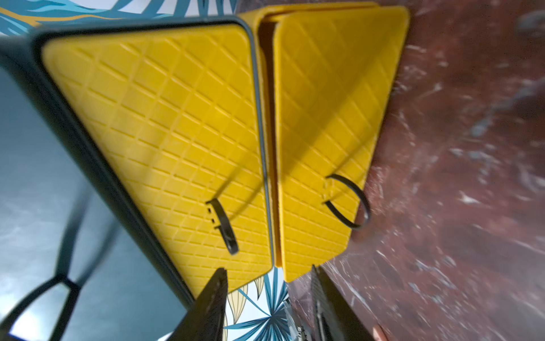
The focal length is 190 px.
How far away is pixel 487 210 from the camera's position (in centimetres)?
8.6

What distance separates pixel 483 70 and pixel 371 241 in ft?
0.42

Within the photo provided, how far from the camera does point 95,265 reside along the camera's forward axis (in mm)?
93

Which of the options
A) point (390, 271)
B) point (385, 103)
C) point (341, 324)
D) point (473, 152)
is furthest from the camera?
point (390, 271)

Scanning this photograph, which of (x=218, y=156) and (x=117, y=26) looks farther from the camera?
(x=218, y=156)

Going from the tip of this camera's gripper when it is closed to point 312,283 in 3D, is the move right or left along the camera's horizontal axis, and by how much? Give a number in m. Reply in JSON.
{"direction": "right", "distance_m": 0.022}

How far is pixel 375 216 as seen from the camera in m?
0.15

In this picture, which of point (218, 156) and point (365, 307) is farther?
point (365, 307)

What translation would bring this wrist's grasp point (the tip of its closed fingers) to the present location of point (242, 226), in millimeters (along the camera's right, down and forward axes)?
(-18, -12, 40)

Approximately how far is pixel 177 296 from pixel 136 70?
0.13 metres

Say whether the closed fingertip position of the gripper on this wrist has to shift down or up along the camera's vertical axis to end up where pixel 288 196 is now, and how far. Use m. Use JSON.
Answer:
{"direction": "up", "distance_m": 0.034}

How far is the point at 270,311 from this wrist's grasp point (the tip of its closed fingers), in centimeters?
64.5

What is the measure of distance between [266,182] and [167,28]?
0.09 m

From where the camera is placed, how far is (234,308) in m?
0.57

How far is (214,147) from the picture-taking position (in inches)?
3.86

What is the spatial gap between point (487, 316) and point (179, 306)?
7.11 inches

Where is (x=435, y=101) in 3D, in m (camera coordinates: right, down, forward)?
(0.082, -0.030, 0.093)

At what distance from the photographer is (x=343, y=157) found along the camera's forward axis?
121 mm

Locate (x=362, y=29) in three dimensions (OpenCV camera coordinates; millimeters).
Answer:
(41, -56, 83)

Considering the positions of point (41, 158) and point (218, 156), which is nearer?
point (41, 158)

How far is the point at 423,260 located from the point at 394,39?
12.3 centimetres

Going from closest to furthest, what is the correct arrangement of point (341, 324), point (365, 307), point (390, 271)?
1. point (341, 324)
2. point (390, 271)
3. point (365, 307)

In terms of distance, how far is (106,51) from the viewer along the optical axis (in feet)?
0.21

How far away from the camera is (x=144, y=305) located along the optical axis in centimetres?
12.1

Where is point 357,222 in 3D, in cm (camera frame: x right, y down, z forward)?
(7.9, 4.5, 16.8)

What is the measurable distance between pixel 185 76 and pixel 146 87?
1.5cm

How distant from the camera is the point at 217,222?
0.12 meters
